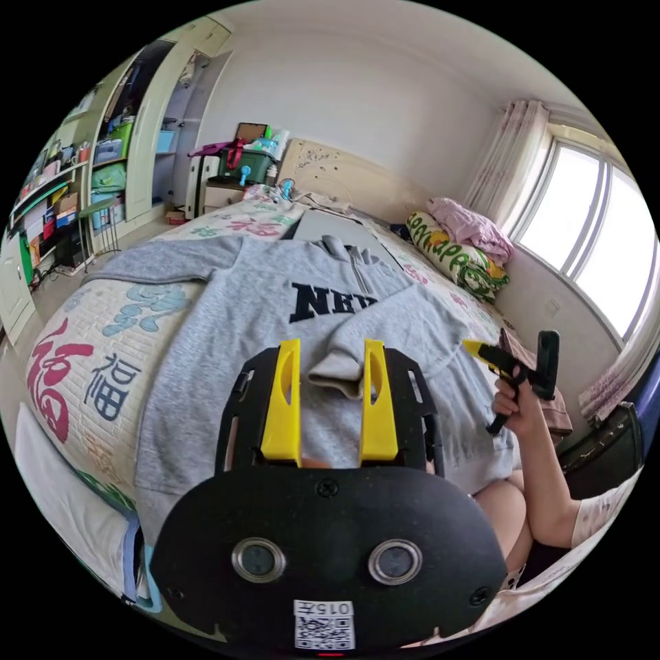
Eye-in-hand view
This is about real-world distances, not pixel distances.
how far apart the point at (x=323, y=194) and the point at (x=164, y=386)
2.64 meters

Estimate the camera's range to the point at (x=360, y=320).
0.46 meters

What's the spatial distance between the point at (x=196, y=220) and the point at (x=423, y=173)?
2.74 meters

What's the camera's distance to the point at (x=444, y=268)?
1.44 meters

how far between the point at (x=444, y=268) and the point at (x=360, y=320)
1.44 meters

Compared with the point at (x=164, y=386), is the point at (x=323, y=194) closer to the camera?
nope

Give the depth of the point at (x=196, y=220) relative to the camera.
0.74 meters

